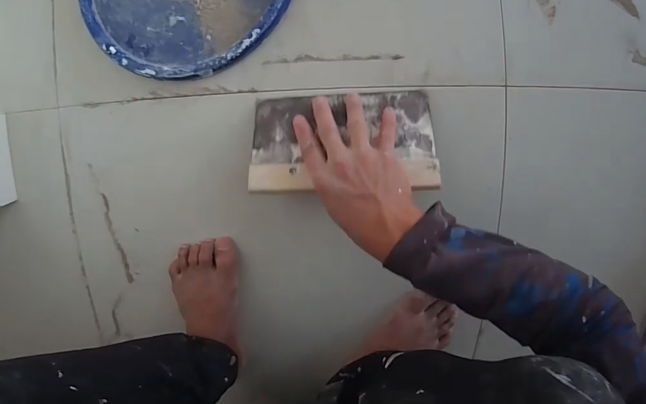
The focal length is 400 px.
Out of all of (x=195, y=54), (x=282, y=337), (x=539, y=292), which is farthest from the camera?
(x=282, y=337)

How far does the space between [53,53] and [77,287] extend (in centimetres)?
38.4

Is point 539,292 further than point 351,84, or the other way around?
point 351,84

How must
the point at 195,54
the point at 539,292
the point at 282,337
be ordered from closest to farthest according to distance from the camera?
1. the point at 539,292
2. the point at 195,54
3. the point at 282,337

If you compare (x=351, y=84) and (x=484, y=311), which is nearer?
(x=484, y=311)

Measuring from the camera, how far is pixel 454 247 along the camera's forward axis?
34.0 centimetres

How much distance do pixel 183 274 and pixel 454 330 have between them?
14.89 inches

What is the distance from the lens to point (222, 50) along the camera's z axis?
42.7cm

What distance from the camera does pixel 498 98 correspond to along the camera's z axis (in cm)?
42.3

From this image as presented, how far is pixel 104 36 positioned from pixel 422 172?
42.0 cm

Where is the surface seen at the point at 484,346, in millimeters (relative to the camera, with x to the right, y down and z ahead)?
(246, 220, 536)

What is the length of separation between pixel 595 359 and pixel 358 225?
0.250 metres

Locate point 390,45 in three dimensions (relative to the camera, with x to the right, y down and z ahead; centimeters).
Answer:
(8.0, -17.2, 42.0)

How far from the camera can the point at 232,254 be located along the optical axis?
1.633ft

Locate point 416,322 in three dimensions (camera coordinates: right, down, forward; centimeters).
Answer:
(12.5, 15.9, 49.7)

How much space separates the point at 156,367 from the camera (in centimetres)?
35.9

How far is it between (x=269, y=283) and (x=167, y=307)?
0.568ft

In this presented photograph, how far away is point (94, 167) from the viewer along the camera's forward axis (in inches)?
19.40

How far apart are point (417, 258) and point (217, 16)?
1.122 feet

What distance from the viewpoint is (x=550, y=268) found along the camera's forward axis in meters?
0.316

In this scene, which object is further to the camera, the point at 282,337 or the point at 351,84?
the point at 282,337

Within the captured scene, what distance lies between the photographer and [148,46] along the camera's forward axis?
0.432 m

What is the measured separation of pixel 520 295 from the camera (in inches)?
12.37
